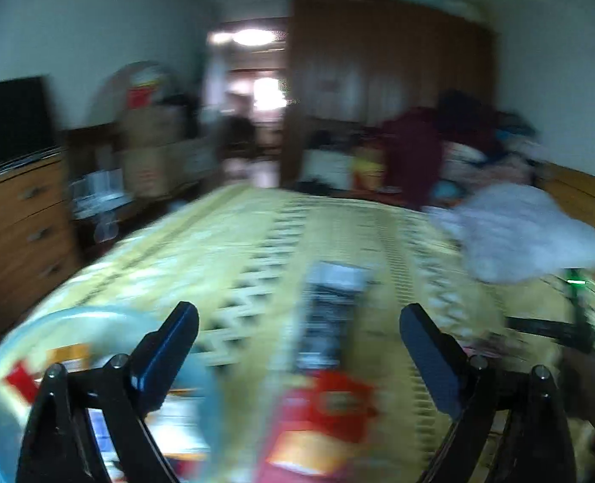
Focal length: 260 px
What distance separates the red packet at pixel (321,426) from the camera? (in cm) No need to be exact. 18cm
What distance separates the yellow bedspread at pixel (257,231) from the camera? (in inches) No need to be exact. 34in
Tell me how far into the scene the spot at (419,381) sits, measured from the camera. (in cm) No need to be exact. 39cm
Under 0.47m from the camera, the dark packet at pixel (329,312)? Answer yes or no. yes
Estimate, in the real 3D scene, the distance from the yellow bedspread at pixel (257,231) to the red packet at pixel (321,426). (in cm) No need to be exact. 73cm
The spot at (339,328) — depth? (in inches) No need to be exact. 14in
